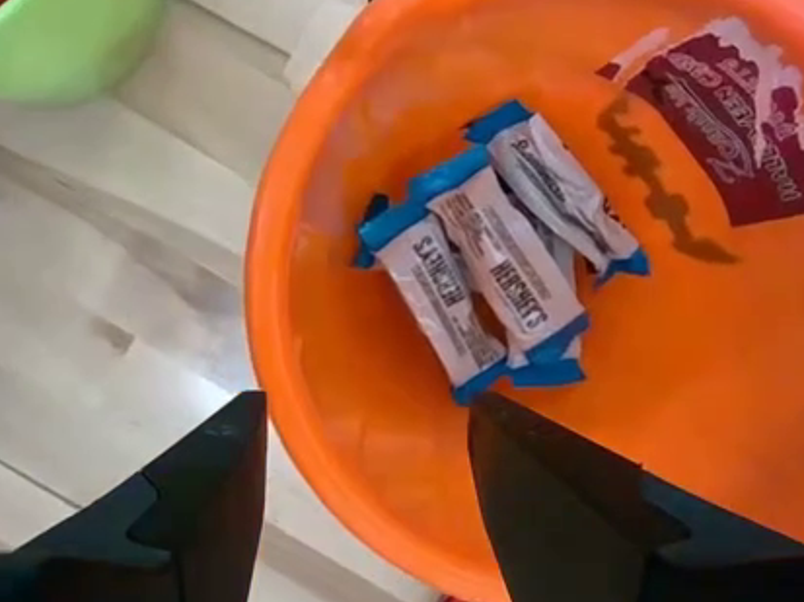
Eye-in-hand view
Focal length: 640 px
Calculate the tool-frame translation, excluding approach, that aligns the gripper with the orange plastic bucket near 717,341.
120 mm to the right / 25 mm down

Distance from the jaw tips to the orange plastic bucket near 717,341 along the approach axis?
around 98 mm

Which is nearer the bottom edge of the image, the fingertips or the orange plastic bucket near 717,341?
the fingertips

